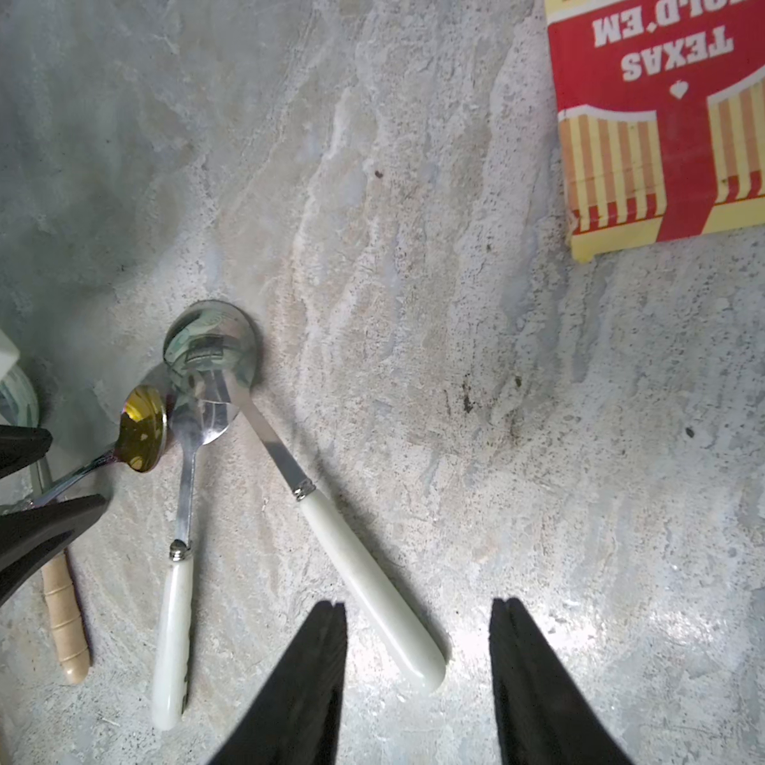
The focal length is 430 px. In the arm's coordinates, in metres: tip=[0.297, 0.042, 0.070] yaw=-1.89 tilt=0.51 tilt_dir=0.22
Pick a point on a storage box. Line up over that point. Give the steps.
Storage box: at (689, 83)
Spot straight below the gripper: (459, 517)
Error right in the picture ≈ 0.065 m
Error up in the picture ≈ 0.125 m
Picture right, in the arm's axes = (cos(yaw), sin(yaw)) = (cos(-1.89), sin(-1.89)) = (-0.314, -0.949)
Picture up, in the arm's axes = (-sin(yaw), cos(yaw)) = (0.949, -0.314)
Move = error right × picture right + error up × picture up = 0.065 × (-0.314, -0.949) + 0.125 × (0.949, -0.314) = (0.098, -0.101) m
Target = tip + move = (0.297, 0.042) + (0.098, -0.101) = (0.395, -0.059) m
Distance to move = √(0.098² + (-0.101)²) = 0.141 m
Lined up before the move (within 0.02 m)? 0.141 ≥ 0.02, so no
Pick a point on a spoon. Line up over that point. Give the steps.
Spoon: at (413, 649)
Spot straight below the gripper: (459, 517)
Error right in the picture ≈ -0.015 m
Error up in the picture ≈ -0.044 m
Picture right, in the arm's axes = (cos(yaw), sin(yaw)) = (cos(-1.89), sin(-1.89)) = (-0.314, -0.949)
Picture up, in the arm's axes = (-sin(yaw), cos(yaw)) = (0.949, -0.314)
Move = error right × picture right + error up × picture up = -0.015 × (-0.314, -0.949) + (-0.044) × (0.949, -0.314) = (-0.037, 0.028) m
Target = tip + move = (0.297, 0.042) + (-0.037, 0.028) = (0.260, 0.070) m
Distance to move = √((-0.037)² + 0.028²) = 0.046 m
Lined up before the move (within 0.02 m)? 0.046 ≥ 0.02, so no
